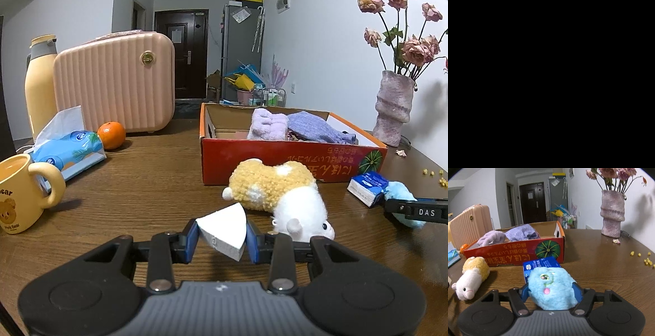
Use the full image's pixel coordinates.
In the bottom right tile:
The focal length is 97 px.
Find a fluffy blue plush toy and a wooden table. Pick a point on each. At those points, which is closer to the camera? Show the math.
Fluffy blue plush toy: pixel (551, 287), depth ≈ 12.2 cm
Wooden table: pixel (597, 258), depth ≈ 25.6 cm
Compare the depths: 12.2 < 25.6
Answer: fluffy blue plush toy
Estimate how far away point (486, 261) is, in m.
0.237
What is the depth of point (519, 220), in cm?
412.3
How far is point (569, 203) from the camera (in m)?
2.230
